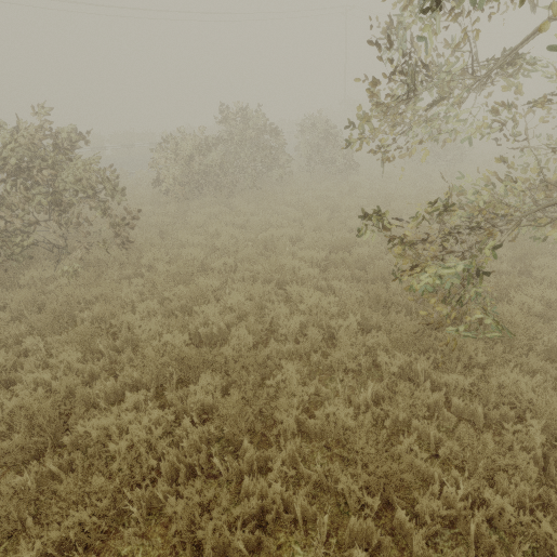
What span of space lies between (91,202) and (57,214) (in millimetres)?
765

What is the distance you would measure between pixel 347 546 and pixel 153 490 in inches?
80.1

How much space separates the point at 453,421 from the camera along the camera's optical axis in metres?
4.37

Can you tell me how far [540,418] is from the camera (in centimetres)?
419

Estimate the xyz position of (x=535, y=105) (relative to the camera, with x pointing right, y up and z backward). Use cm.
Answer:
(365, 246, -468)

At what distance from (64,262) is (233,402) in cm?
661

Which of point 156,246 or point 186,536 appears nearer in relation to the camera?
point 186,536

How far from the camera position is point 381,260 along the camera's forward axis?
26.3 ft

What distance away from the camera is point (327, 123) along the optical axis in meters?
16.5

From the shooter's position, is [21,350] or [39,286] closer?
[21,350]

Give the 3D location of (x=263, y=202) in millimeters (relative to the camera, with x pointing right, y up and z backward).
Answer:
(-547, 2898, -13076)

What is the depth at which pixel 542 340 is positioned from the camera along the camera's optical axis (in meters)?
5.18

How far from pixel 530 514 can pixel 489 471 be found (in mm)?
494

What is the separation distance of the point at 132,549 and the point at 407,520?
8.74 ft

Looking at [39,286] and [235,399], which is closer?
[235,399]

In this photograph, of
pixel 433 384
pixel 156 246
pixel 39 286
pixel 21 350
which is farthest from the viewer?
pixel 156 246

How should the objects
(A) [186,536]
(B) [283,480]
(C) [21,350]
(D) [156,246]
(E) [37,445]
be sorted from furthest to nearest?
1. (D) [156,246]
2. (C) [21,350]
3. (E) [37,445]
4. (B) [283,480]
5. (A) [186,536]

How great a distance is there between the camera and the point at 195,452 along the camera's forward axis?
422cm

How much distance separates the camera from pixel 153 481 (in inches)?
160

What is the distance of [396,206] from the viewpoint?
11.6 meters

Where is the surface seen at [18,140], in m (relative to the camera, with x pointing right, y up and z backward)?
(-5.58, 3.01, -7.65)

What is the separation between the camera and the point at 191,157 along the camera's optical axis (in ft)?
44.9

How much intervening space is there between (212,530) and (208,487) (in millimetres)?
538
